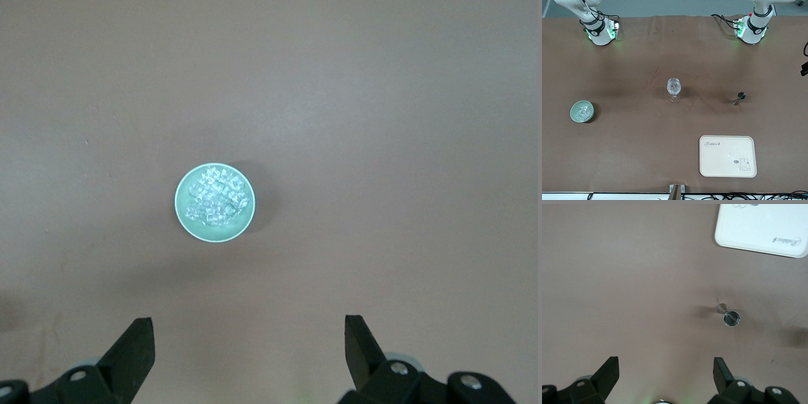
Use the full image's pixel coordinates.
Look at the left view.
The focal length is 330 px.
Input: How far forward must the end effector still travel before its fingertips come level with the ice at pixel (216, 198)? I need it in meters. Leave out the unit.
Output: 0.412
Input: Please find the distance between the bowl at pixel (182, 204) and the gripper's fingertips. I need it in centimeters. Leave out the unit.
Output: 42.0
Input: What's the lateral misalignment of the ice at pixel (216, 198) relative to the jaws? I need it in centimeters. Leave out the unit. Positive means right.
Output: -7.9
